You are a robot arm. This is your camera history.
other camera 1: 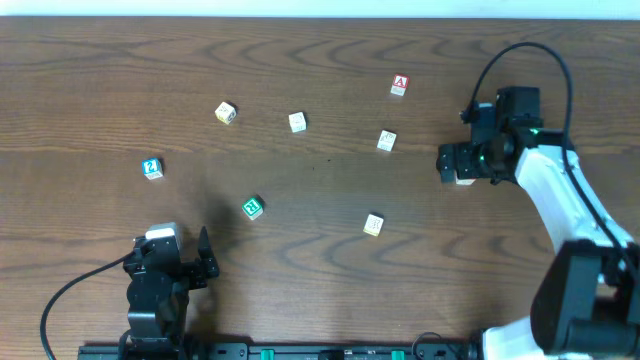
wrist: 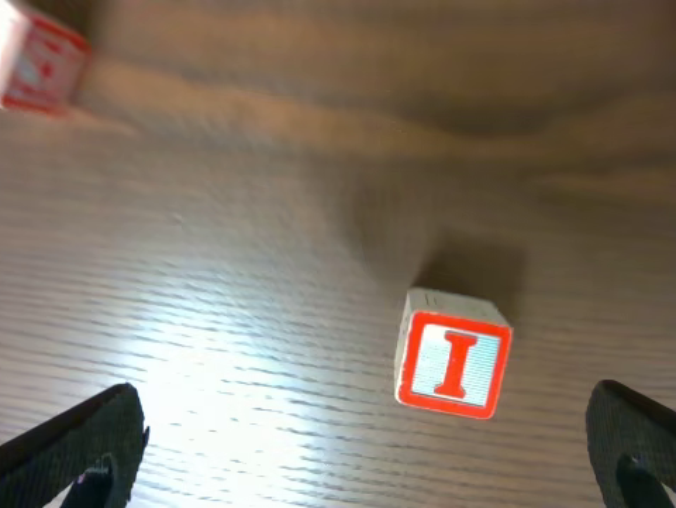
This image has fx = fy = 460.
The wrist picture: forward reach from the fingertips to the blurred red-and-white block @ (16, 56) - 7.5 cm
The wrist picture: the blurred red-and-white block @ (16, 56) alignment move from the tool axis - Left by 10.3 cm and up by 6.8 cm
